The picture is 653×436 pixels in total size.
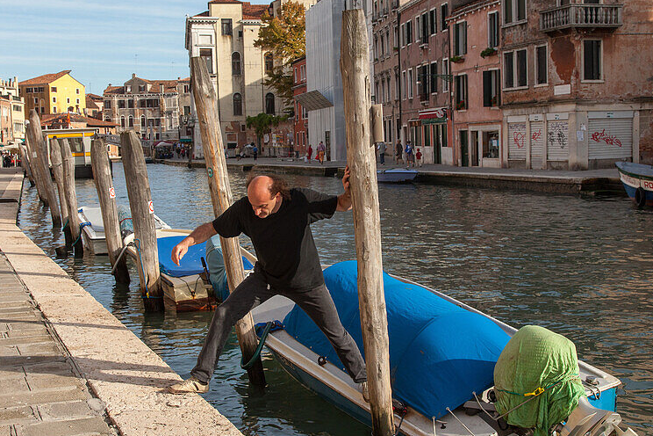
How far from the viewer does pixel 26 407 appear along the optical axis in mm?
4629

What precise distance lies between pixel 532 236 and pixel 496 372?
11.3 m

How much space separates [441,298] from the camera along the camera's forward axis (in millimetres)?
6321

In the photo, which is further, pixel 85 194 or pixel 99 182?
pixel 85 194

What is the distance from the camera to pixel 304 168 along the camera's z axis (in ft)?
147

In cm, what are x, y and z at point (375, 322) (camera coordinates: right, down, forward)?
(27, 58, 476)

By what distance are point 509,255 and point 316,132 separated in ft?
151

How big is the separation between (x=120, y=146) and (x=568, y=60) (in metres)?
22.8

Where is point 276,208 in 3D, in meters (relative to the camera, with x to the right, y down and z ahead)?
(-0.31, -0.06, 5.23)

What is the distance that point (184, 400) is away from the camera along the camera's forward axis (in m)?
4.91

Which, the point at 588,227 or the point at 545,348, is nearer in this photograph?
the point at 545,348

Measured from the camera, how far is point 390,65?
48495mm

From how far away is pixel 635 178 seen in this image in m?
21.1

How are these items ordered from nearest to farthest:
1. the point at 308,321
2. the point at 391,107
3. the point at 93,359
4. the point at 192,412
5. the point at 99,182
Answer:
the point at 192,412 → the point at 93,359 → the point at 308,321 → the point at 99,182 → the point at 391,107

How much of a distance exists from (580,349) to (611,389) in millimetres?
2651

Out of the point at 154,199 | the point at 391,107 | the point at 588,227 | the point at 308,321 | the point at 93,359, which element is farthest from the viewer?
the point at 391,107

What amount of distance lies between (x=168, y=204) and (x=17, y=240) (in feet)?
47.7

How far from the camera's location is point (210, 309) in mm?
10085

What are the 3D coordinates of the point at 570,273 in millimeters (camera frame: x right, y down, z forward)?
(3416, 781, 11858)

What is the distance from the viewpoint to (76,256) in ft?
50.0

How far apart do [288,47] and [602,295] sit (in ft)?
190

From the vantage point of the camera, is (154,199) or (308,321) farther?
(154,199)

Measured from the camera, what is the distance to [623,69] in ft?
98.7
